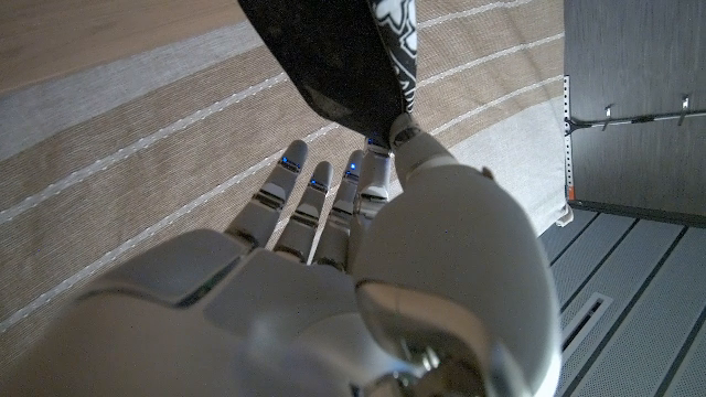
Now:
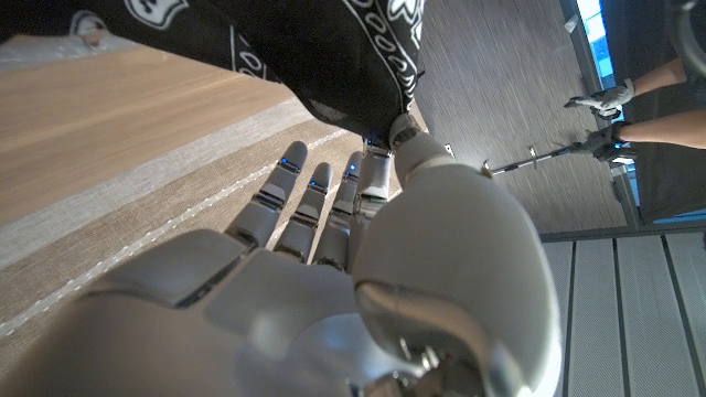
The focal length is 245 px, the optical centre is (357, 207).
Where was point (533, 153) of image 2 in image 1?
[685, 105]
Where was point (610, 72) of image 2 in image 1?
out of view
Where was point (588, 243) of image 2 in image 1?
[701, 231]
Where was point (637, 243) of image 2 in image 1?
out of view
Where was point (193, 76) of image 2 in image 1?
out of view
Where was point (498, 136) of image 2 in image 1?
[643, 74]
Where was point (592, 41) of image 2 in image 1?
out of view
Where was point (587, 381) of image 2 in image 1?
[630, 347]
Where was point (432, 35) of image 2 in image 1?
out of view
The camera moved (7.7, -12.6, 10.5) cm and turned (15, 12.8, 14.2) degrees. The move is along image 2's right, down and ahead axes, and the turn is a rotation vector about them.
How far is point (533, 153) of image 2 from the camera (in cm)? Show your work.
Match in image 1: (685, 105)
Lens distortion: small, but non-square pixels can throw off triangulation
Depth ≈ 162.3 cm
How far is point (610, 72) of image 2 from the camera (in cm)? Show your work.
Match in image 1: out of view, so can't triangulate
Depth ≈ 124.6 cm
